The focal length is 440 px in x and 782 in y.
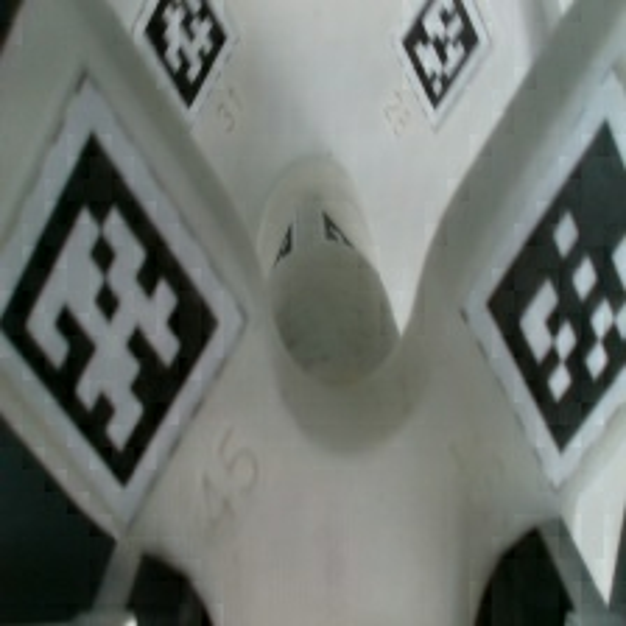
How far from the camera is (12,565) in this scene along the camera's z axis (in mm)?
201

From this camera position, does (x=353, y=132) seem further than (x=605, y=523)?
No

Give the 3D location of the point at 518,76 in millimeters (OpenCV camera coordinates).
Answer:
(74, -48, 163)

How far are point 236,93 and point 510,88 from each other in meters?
0.10

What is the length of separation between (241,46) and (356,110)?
0.04 metres

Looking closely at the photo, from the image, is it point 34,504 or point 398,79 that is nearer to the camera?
point 398,79

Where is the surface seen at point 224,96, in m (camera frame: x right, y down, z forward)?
(-0.033, -0.043, 0.160)

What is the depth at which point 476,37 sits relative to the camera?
0.524 feet

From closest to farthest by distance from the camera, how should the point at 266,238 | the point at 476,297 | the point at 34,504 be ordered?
the point at 476,297 → the point at 266,238 → the point at 34,504

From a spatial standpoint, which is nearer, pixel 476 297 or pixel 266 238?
pixel 476 297

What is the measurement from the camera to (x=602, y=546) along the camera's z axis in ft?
0.68

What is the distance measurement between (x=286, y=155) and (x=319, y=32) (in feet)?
0.09

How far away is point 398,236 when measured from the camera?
0.574ft

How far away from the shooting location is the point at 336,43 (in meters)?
0.16

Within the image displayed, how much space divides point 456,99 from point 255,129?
0.245 ft

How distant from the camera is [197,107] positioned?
6.30 inches

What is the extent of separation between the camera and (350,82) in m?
0.16

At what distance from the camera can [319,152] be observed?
0.17m

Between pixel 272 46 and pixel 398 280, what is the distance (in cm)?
7.1

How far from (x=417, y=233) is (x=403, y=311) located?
0.02 metres

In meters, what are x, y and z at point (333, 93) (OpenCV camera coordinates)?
(0.006, -0.044, 0.162)

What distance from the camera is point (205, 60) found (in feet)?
0.52

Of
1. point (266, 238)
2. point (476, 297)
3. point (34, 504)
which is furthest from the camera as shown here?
point (34, 504)
